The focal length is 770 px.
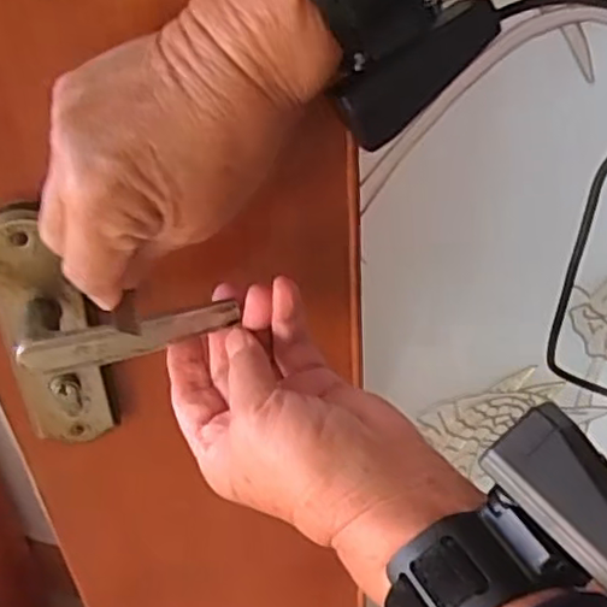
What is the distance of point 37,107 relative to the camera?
343 millimetres

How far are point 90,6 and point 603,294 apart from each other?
38.1cm

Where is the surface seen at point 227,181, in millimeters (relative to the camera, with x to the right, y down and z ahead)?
(-28, -44, 280)

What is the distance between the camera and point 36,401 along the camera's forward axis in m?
0.42

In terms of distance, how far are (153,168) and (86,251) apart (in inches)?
1.64

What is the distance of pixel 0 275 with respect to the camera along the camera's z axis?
1.214 ft

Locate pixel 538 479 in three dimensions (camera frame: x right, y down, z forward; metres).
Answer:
(0.082, 0.061, 0.268)

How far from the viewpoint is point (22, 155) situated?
35.3 centimetres

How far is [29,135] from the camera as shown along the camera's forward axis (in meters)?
0.35

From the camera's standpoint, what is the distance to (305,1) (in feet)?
0.88

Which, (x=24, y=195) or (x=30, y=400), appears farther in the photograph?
(x=30, y=400)

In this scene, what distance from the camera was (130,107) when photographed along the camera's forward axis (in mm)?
274

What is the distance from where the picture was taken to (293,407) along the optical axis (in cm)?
31.5

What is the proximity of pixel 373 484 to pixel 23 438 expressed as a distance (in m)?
0.24

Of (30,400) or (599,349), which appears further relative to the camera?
(599,349)

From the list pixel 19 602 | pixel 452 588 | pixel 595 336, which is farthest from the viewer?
pixel 19 602

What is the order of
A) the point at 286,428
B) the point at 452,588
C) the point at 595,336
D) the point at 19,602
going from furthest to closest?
the point at 19,602 > the point at 595,336 > the point at 286,428 > the point at 452,588

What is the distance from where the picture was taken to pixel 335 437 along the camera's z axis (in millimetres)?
302

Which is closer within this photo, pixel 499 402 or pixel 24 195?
pixel 24 195

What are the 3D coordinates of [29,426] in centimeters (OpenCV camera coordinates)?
(-15.7, 7.1, 43.4)

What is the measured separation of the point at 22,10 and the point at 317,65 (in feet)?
0.42

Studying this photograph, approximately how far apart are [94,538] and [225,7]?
0.36 meters

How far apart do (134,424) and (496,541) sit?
9.95 inches
